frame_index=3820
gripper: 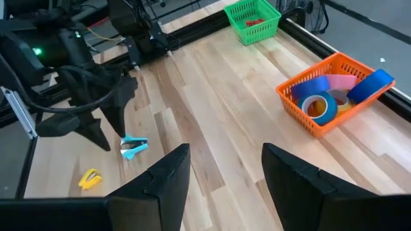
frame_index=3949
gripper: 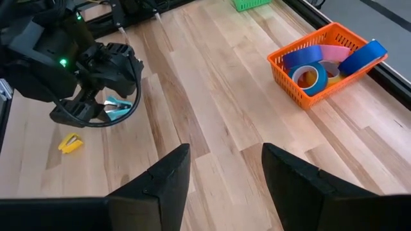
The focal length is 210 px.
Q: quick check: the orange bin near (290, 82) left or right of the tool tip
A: right
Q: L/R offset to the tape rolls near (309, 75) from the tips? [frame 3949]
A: right 158 mm
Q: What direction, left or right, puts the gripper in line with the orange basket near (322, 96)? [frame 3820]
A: right
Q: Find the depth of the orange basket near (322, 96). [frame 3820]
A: roughly 346 mm
